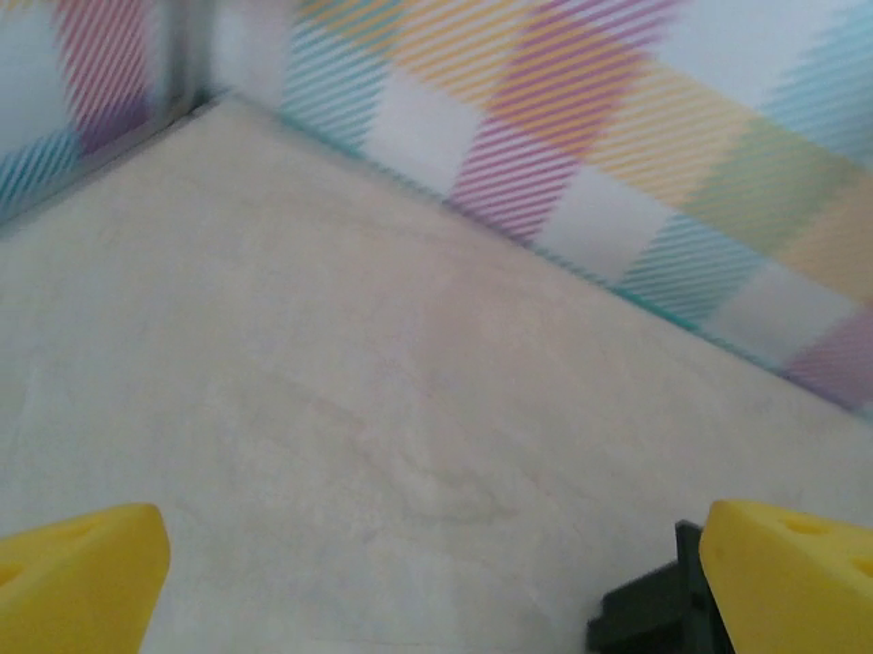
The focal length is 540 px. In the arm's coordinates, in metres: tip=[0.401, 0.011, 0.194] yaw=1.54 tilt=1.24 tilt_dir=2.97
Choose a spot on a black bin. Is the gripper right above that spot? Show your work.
Black bin: pixel (648, 613)
Going straight down, the gripper lands: below the image
Offset right in the image ≈ 0.147 m
Offset up in the image ≈ 0.030 m
Image right, in the arm's axes = (cos(yaw), sin(yaw)) = (cos(1.54), sin(1.54)) = (0.031, 1.000)
Image up, in the arm's axes = (-sin(yaw), cos(yaw)) = (-1.000, 0.031)
Move = offset right * image right + offset up * image up = 0.147 * (0.031, 1.000) + 0.030 * (-1.000, 0.031) = (-0.025, 0.148) m
Goal = tip + move = (0.401, 0.011) + (-0.025, 0.148) = (0.376, 0.159) m
Length of the move = sqrt((-0.025)^2 + 0.148^2) = 0.150 m
Lined up (within 0.02 m)? 0.150 >= 0.02, so no
